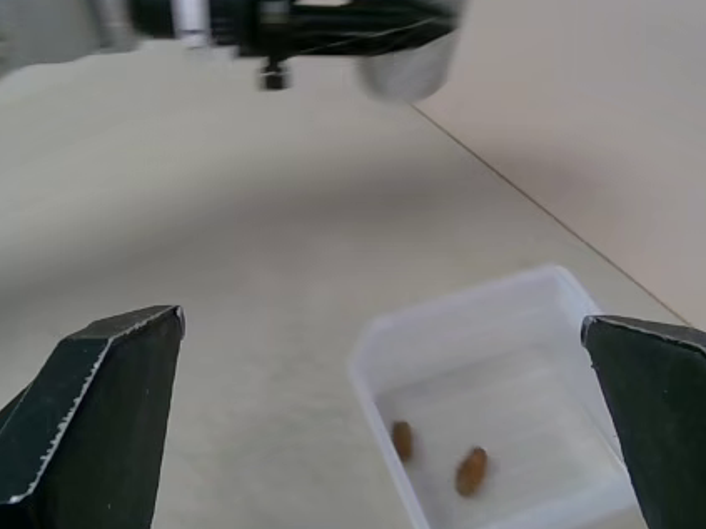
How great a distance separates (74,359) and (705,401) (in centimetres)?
7.1

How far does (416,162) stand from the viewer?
434 mm

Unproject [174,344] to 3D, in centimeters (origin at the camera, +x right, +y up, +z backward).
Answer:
(-2.8, -1.2, -9.9)

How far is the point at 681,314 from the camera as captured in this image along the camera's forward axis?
0.338 meters

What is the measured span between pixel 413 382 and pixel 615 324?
229 millimetres

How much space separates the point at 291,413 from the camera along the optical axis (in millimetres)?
312

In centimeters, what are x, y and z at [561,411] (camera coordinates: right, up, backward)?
(9.6, -6.8, -30.3)

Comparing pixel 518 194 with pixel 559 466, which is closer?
pixel 559 466

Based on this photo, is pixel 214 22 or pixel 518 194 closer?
pixel 214 22

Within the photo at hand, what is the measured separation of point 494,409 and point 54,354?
0.261 metres

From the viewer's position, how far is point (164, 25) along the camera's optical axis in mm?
277

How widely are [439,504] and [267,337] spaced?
0.122 meters

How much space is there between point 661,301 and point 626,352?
0.281m

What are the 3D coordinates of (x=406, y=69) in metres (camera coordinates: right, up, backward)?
(0.024, 0.090, -0.303)

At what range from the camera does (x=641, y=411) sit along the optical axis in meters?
0.088

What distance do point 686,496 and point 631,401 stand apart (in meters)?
0.015

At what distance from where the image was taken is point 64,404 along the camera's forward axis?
0.064 metres

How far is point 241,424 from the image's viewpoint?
0.307m

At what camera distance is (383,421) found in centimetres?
30.6

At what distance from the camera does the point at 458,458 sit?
292 millimetres
